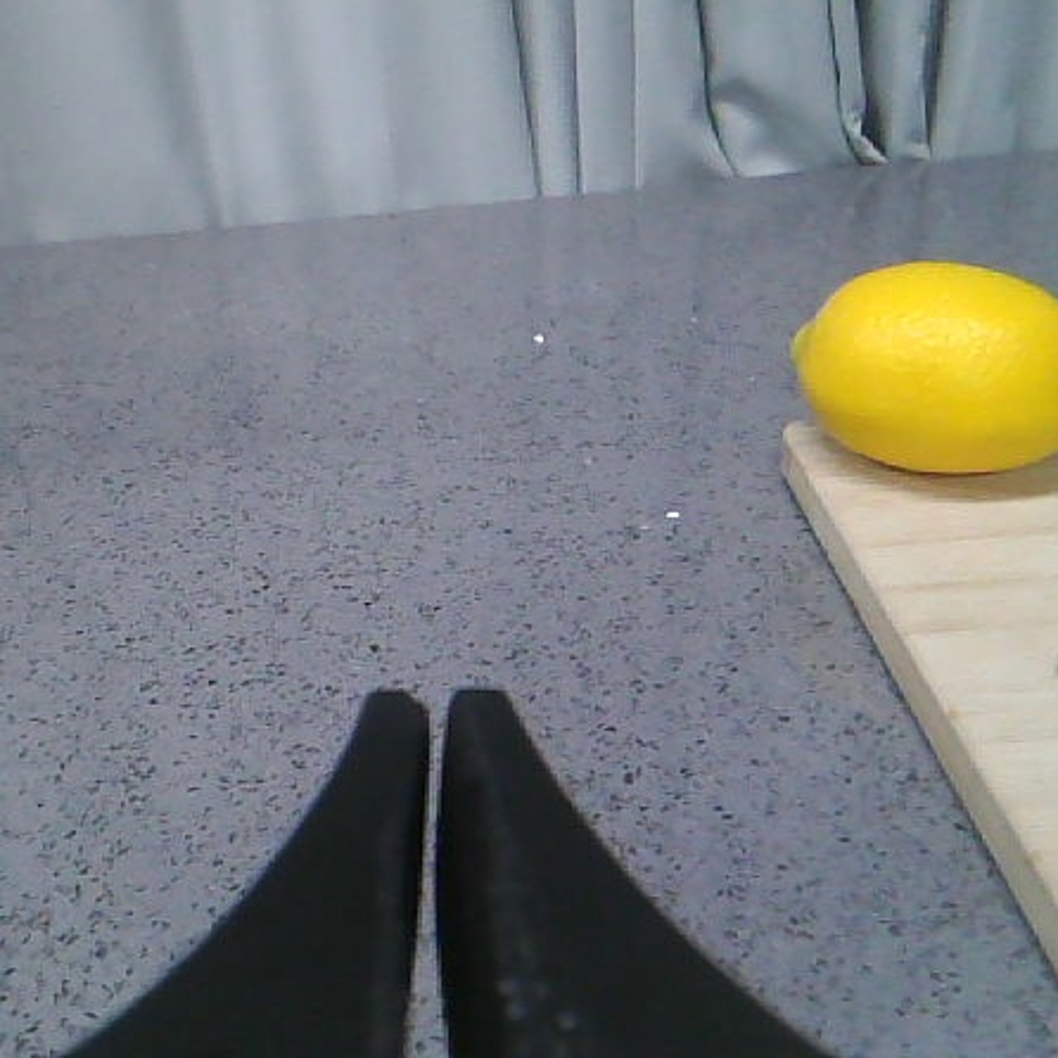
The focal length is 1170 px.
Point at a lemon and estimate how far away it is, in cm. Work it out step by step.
Pixel: (940, 368)
Opposite edges: (953, 264), (953, 470)
Size in the image = 470 - 264 = 206 px
Actual size ≈ 6.2 cm
Depth = focal length * actual size / size in the image = 1170 * 6.2 / 206 = 35.2 cm
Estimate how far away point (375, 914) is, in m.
0.074
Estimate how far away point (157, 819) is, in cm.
30.2
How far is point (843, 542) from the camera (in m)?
0.350
